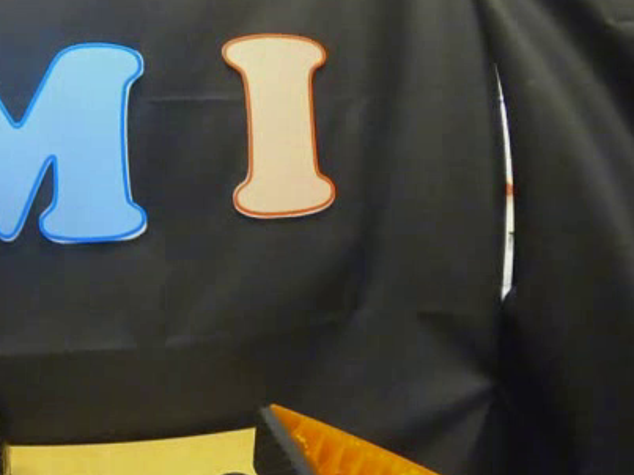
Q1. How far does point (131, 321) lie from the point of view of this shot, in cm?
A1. 65.2

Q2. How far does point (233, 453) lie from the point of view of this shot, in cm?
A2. 65.9

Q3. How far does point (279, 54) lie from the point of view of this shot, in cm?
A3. 73.2

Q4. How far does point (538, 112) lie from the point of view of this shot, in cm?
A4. 81.0

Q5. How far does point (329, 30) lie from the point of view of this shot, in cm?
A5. 77.5

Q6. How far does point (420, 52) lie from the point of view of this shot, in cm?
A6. 83.9

